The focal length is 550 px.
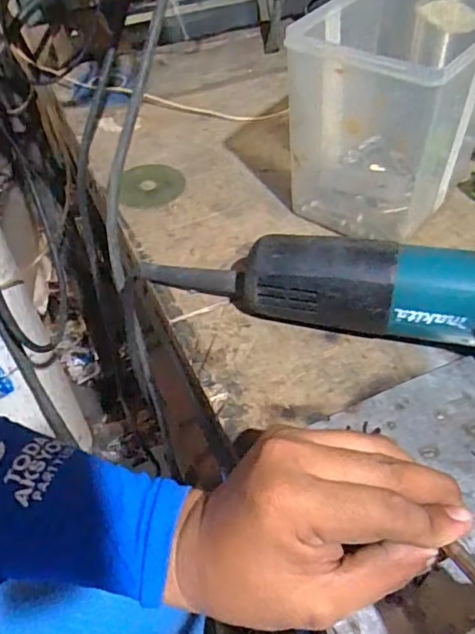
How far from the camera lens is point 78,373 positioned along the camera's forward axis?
1447mm

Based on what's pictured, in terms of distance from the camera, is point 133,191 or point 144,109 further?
point 144,109

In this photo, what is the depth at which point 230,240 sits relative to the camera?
477mm

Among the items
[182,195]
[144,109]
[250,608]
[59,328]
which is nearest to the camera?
[250,608]

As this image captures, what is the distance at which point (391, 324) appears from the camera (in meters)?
0.363

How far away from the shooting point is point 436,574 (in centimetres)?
28.2

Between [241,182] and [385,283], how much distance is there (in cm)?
23.5

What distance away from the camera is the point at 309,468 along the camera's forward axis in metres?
0.247

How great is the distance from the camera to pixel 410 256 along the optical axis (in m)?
0.356

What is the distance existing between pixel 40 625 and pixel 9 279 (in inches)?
22.68

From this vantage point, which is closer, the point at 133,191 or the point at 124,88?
the point at 133,191

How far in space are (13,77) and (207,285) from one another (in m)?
0.624

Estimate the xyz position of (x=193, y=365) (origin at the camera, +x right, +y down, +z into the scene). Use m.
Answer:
(-0.031, 0.034, 0.388)

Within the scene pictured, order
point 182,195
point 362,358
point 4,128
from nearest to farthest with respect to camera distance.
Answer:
point 362,358, point 182,195, point 4,128

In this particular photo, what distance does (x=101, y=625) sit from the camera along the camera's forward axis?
0.449 m

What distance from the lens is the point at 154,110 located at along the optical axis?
0.630m

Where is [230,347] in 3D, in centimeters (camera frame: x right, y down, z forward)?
(-0.5, 2.2, 39.6)

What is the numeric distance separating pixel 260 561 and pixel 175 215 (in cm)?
34.2

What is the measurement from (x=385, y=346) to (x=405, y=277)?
61mm

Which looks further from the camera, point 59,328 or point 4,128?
point 59,328

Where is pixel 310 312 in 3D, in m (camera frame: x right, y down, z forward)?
(0.052, -0.003, 0.382)

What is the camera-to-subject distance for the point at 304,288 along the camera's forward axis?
14.49 inches

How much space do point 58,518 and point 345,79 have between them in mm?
331
